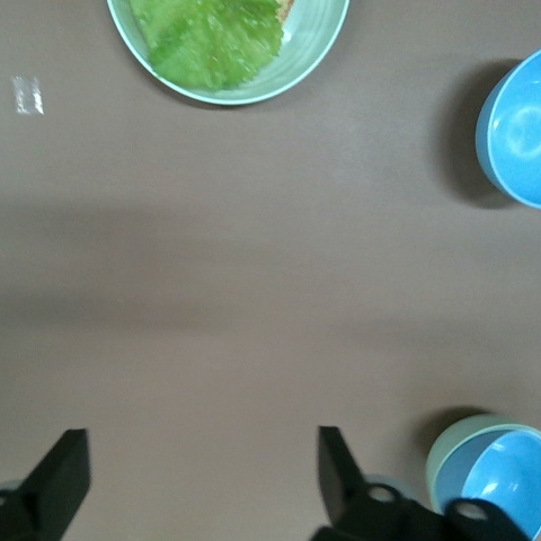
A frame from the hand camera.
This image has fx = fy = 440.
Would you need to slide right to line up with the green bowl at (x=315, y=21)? yes
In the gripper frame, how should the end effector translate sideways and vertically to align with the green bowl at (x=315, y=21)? 0.079 meters to the right, 0.255 meters up
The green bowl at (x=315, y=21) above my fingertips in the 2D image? yes
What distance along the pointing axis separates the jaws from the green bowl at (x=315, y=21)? 0.220 meters
